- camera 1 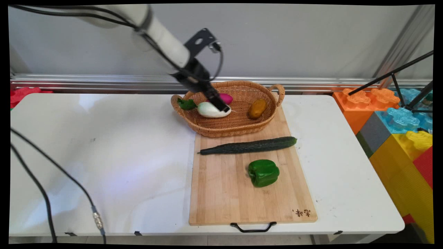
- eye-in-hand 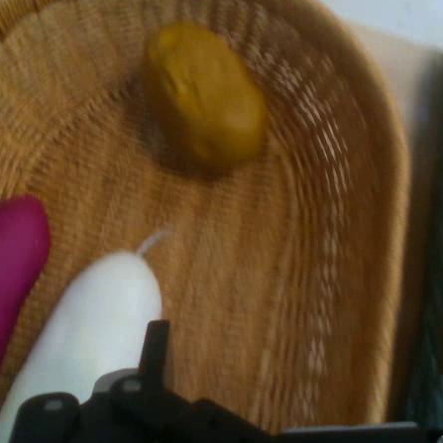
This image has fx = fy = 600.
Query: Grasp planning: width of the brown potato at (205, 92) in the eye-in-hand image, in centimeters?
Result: 5.9 centimeters
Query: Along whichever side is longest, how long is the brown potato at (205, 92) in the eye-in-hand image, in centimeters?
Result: 9.1 centimeters
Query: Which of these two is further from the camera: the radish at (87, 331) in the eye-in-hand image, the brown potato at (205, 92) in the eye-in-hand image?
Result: The brown potato
